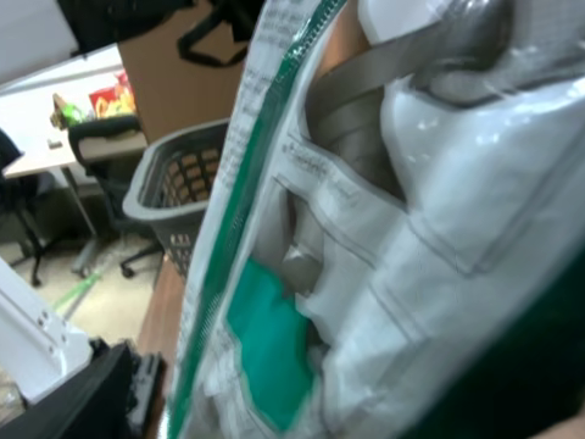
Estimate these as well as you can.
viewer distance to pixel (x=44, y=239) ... 2438 mm
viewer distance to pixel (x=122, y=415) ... 85 mm
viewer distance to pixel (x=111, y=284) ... 2044 mm
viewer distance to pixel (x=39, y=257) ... 2283 mm
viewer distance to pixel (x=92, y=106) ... 2091 mm
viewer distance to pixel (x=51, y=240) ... 2410 mm
